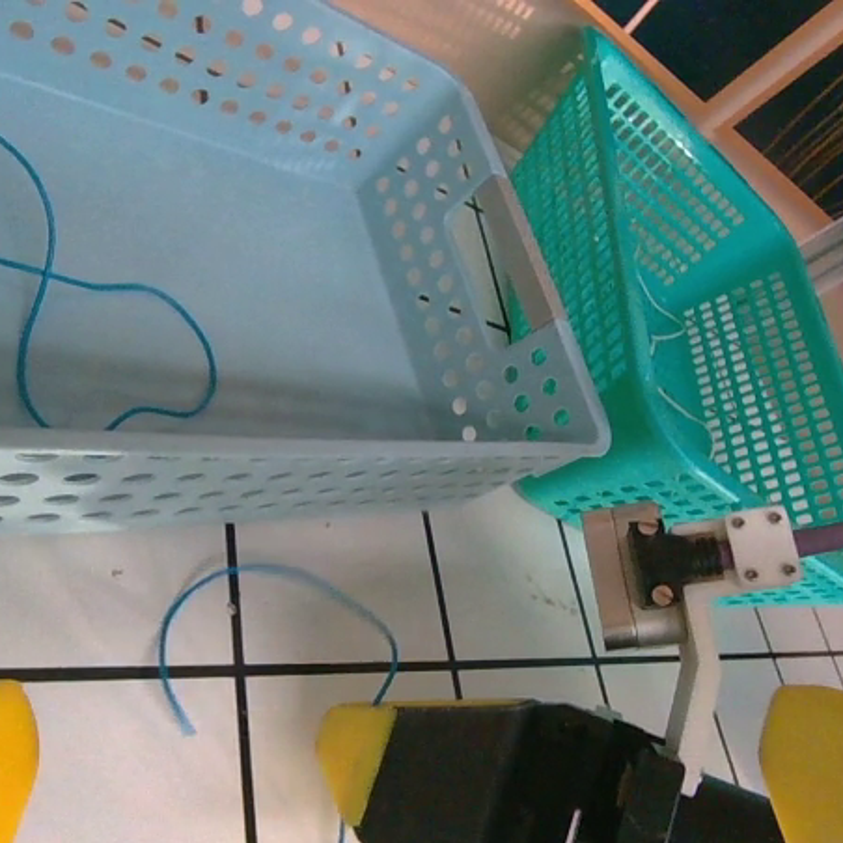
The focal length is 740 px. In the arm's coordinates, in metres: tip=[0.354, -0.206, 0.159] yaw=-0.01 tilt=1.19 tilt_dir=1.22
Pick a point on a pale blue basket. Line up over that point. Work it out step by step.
Pale blue basket: at (168, 485)
Where the gripper would land: (26, 837)
Gap right in the image: about 0.001 m
Gap up in the image: about 0.082 m
Image right, in the arm's axes = (cos(yaw), sin(yaw)) = (cos(-0.01), sin(-0.01)) = (1.000, -0.010)
Image up, in the arm's axes = (-sin(yaw), cos(yaw)) = (0.010, 1.000)
Move = gap right * image right + gap up * image up = 0.001 * (1.000, -0.010) + 0.082 * (0.010, 1.000) = (0.002, 0.082) m
Goal = tip + move = (0.354, -0.206) + (0.002, 0.082) = (0.356, -0.124) m
Distance to move = sqrt(0.002^2 + 0.082^2) = 0.082 m
Lined up before the move (within 0.02 m)? 0.082 >= 0.02, so no
